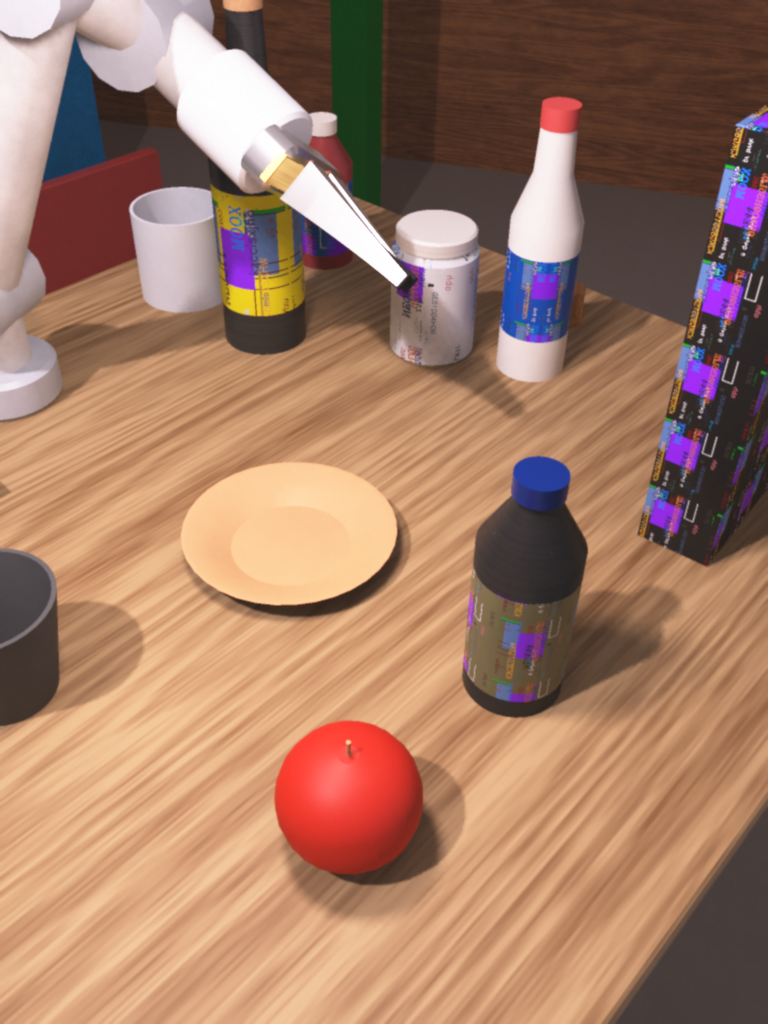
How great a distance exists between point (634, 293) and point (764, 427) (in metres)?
2.427

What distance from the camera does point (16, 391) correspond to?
817mm

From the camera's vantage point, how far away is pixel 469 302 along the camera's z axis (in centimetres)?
87.4

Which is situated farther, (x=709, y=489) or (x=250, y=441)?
(x=250, y=441)

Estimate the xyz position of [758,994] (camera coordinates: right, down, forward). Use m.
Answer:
(0.527, 0.679, 1.413)

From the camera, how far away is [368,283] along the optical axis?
1.026m

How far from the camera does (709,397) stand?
2.098ft

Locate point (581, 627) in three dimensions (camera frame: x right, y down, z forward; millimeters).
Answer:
(131, 77, 666)

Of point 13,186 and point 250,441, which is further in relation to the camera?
point 250,441

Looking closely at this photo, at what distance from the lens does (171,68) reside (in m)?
0.683

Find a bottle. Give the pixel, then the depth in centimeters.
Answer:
[543, 253], 81.1 centimeters

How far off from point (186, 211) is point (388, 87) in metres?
2.877

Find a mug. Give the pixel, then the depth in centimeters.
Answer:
(177, 249), 93.3 centimeters

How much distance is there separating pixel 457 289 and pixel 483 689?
0.388 metres

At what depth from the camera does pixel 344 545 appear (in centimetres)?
71.8

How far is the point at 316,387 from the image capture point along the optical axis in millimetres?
879

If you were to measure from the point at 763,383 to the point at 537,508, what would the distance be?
0.192 metres

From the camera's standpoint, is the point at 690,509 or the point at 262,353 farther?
the point at 262,353

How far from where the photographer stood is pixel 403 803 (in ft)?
1.631
